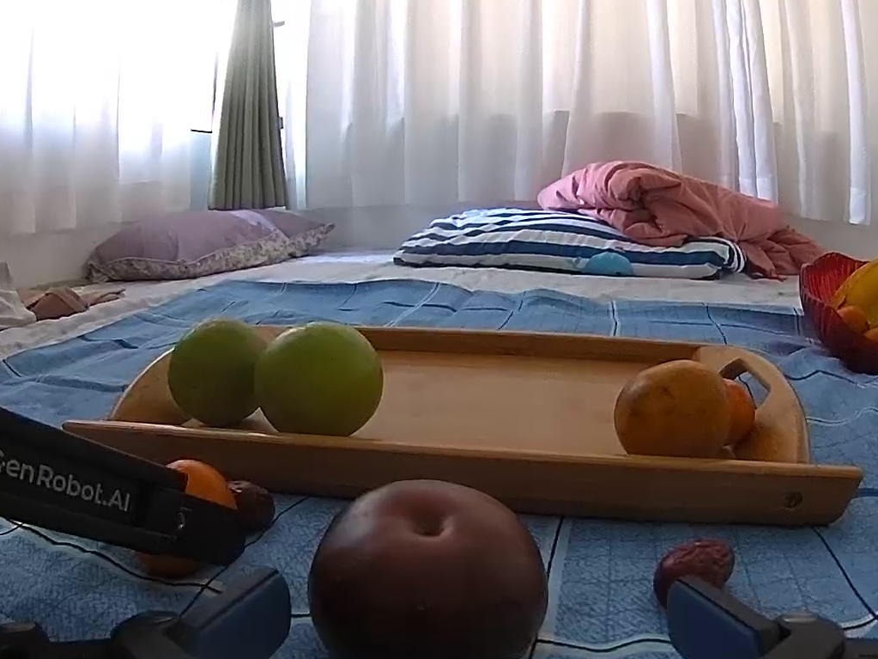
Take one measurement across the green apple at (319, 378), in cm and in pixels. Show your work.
Physical size ≈ 6.1 cm
Edges: (255, 378), (382, 378)
Size in pixels = 382 - 255 = 127 px
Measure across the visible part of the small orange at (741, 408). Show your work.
Physical size ≈ 2.8 cm
Edges: (741, 382), (742, 440)
Size in pixels = √((742 - 741)² + (440 - 382)²) = 58 px
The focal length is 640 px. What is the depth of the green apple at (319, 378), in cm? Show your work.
Distance from the camera = focal length · physical size / size in pixels = 640 · 6.1 / 127 = 30.7 cm
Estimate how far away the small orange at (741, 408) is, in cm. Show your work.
Distance from the camera = focal length · physical size / size in pixels = 640 · 2.8 / 58 = 30.9 cm
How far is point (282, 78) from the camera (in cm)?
171.2
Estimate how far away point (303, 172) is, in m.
1.82
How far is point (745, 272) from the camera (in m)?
1.35
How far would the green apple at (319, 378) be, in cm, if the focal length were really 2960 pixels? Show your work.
Distance from the camera = focal length · physical size / size in pixels = 2960 · 6.1 / 127 = 142.2 cm
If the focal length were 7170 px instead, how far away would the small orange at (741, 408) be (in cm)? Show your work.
Distance from the camera = focal length · physical size / size in pixels = 7170 · 2.8 / 58 = 346.1 cm
